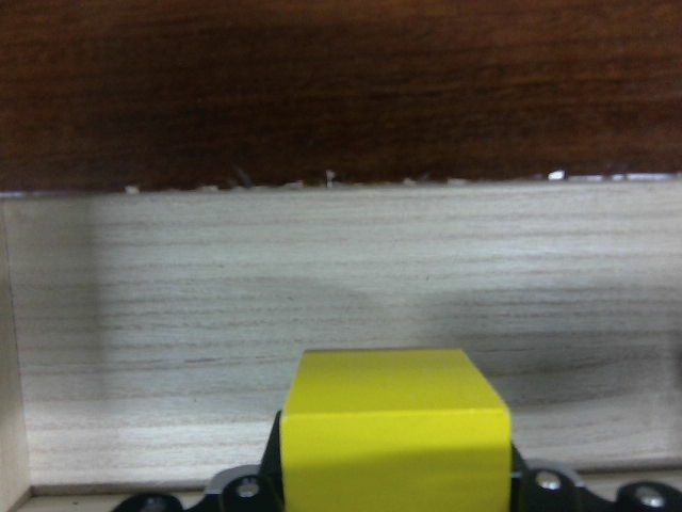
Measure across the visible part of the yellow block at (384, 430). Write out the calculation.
Real span ≈ 5.1 cm
Opposite edges: (280, 430), (509, 430)
Span in pixels = 509 - 280 = 229 px
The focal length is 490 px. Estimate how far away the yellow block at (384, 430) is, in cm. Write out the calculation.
Depth = focal length × real span / span in pixels = 490 × 5.1 / 229 = 10.9 cm
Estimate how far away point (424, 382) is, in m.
0.13
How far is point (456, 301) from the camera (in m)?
0.20
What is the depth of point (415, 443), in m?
0.11
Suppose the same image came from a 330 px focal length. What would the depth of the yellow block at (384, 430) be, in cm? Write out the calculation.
Depth = focal length × real span / span in pixels = 330 × 5.1 / 229 = 7.3 cm
